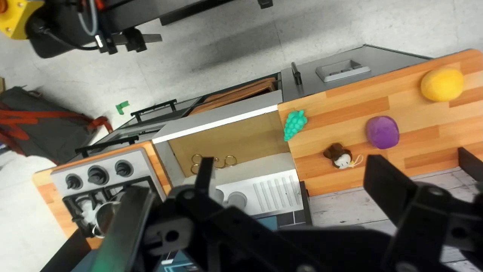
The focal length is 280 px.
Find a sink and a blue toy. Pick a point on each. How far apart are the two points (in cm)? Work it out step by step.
Sink: at (245, 136), depth ≈ 75.1 cm
Blue toy: at (295, 125), depth ≈ 60.5 cm
Gap in the image plane ≈ 11.1 cm
Depth gap = 75.1 − 60.5 = 14.6 cm
Distance = √(gap in the image plane² + depth gap²) = √(11.1² + 14.6²) = 18.3 cm
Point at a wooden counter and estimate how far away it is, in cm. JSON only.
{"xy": [351, 109], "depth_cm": 59.4}
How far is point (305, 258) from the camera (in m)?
0.072
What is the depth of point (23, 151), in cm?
127.9
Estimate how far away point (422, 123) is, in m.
0.574
